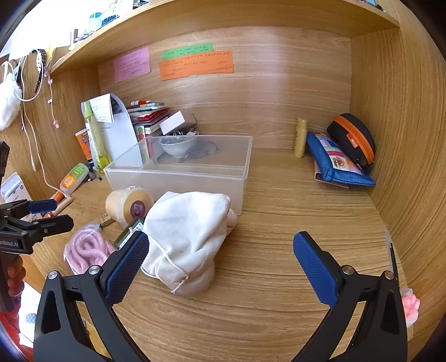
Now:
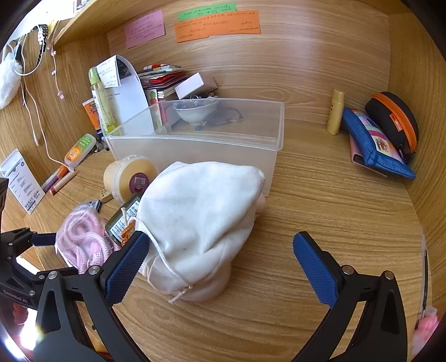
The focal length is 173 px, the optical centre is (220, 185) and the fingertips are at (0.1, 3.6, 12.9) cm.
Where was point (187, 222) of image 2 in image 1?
[181, 233]
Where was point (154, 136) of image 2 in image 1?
[148, 171]
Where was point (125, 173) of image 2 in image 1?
[127, 201]
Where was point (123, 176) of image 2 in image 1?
[126, 203]
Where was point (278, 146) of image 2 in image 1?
[244, 176]
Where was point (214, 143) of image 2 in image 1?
[195, 177]
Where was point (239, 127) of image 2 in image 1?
[215, 158]
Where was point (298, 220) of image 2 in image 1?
[265, 231]
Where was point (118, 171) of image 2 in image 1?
[122, 199]
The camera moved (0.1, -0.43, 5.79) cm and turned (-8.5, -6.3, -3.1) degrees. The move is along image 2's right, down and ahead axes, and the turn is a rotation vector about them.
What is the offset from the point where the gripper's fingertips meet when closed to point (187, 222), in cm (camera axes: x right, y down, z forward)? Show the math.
Same point in image 1: (181, 233)
Lens distortion: small
Corrected for the turn = (181, 233) rotated by (8.5, 6.3, 3.1) degrees = (200, 204)
Parallax in y = 204 - 222 = -18 px
Pixels from centre = 204 - 185 = 19 px
Depth = (focal length · move down - pixels from centre · move ahead) / parallax = (173 · (-0.43) - 19 · 5.79) / (-18) = (-74.39 - 110.01) / (-18) = -184.4 / (-18) = 10.2 cm
Right of the camera = (x - centre x) · depth / focal length = (187 - 220) · 10.2 / 173 = -1.9 cm
Down from the camera = (y - centre y) · depth / focal length = (222 - 185) · 10.2 / 173 = 2.2 cm
Offset = (right, down, depth) - fingertips = (-1.9, 2.2, 10.2) - (0.1, 3.6, 12.9) = (-2.0, -1.4, -2.7) cm
Between the fingers? no
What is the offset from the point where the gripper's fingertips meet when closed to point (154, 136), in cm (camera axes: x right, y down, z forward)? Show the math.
Same point in image 1: (148, 171)
Lens distortion: small
Corrected for the turn = (148, 171) rotated by (8.5, 6.3, 3.1) degrees = (170, 142)
Parallax in x = 170 - 154 = 16 px
Pixels from centre = 170 - 220 = -50 px
Depth = (focal length · move right - pixels from centre · move ahead) / parallax = (173 · 0.1 - (-50) · 5.79) / 16 = (17.3 - (-289.5)) / 16 = 306.8 / 16 = 19.2 cm
Right of the camera ≈ -7.9 cm
Down from the camera ≈ -5.9 cm
Offset = (right, down, depth) - fingertips = (-7.9, -5.9, 19.2) - (0.1, 3.6, 12.9) = (-8.0, -9.5, 6.3) cm
Between the fingers? no
